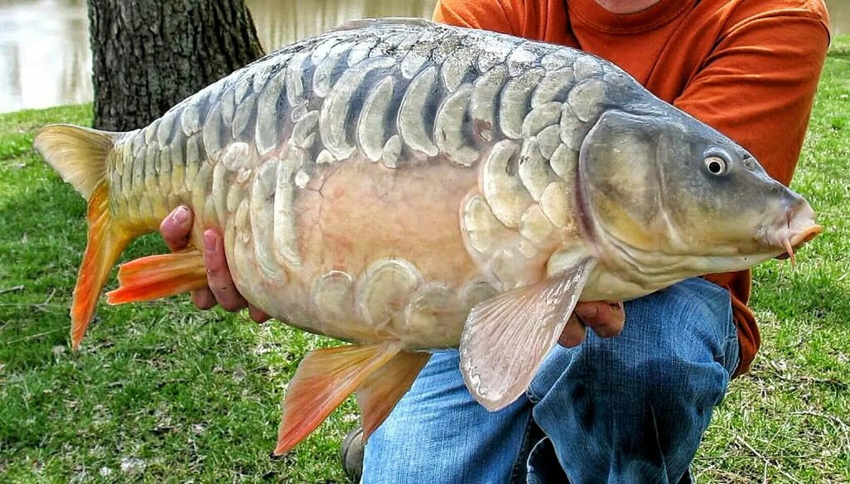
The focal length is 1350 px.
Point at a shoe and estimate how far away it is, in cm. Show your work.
Pixel: (353, 454)
Opposite edges: (352, 481), (354, 429)
Span in the image = √((354 - 352)² + (481 - 429)²) = 52 px
Physical span ≈ 5.9 cm
Distance = focal length · physical span / span in the image = 1350 · 5.9 / 52 = 153.2 cm
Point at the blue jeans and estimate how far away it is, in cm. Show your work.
Pixel: (576, 406)
Opposite edges: (365, 470), (737, 355)
Span in the image = √((737 - 365)² + (470 - 355)²) = 389 px
Physical span ≈ 34.5 cm
Distance = focal length · physical span / span in the image = 1350 · 34.5 / 389 = 119.7 cm
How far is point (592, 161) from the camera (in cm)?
88.2
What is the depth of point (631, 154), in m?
0.883
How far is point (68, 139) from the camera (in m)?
1.169
